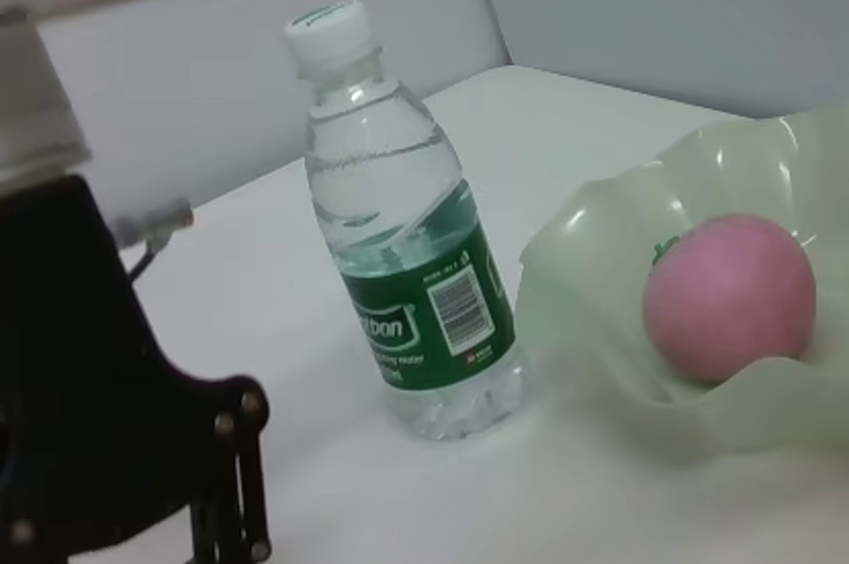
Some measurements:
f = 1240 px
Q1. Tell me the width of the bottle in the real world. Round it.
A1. 0.06 meters

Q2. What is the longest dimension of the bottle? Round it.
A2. 0.18 meters

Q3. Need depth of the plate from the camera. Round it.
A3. 0.54 meters

